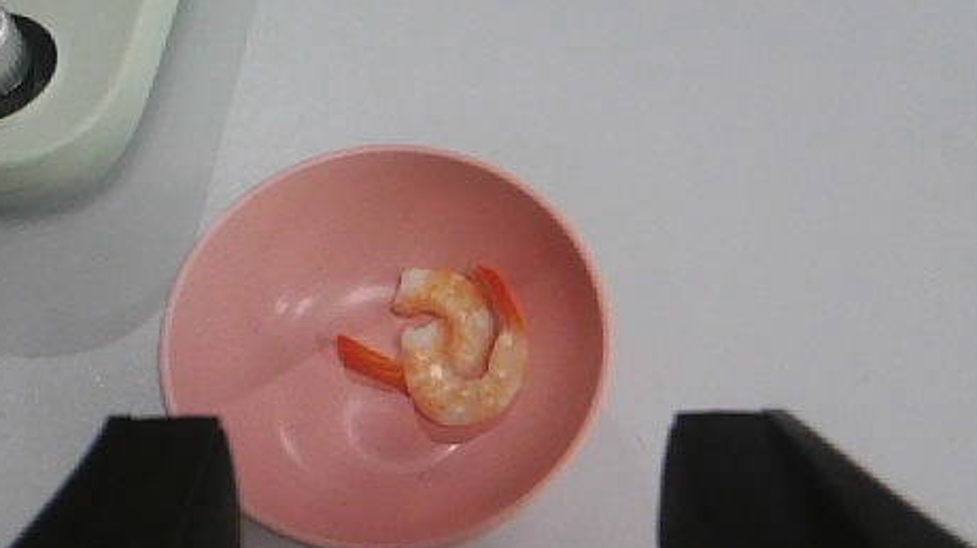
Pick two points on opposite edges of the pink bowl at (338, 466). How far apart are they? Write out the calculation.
True size ≈ 13.1 cm
Edge pixels: (265, 183), (515, 510)
Size in the image = √((515 - 265)² + (510 - 183)²) = 412 px
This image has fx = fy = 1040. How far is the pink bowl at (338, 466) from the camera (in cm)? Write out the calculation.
Depth = focal length × true size / size in the image = 1040 × 13.1 / 412 = 33.1 cm
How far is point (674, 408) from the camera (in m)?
0.358
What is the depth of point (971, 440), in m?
0.350
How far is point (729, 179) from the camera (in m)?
0.410
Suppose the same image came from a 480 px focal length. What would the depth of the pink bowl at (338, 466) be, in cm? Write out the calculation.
Depth = focal length × true size / size in the image = 480 × 13.1 / 412 = 15.3 cm
